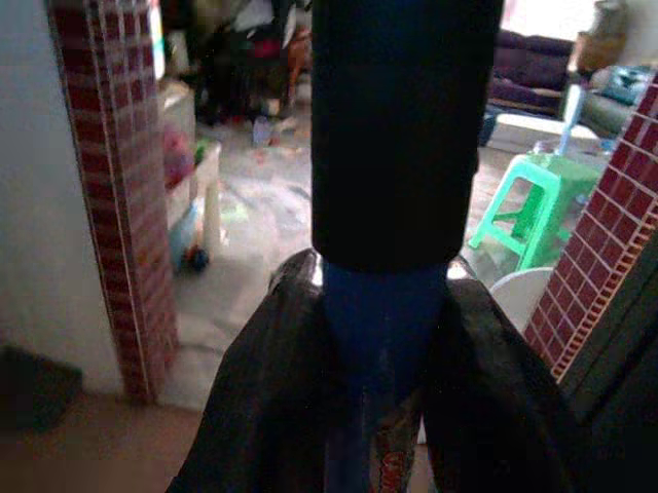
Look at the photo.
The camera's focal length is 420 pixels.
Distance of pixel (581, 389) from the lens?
87.0 cm
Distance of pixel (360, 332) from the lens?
6.8 cm
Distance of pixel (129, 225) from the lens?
72.9 cm
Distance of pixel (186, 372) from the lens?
105.2 cm
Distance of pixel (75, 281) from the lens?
80.8 cm
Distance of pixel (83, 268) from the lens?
78.5 cm
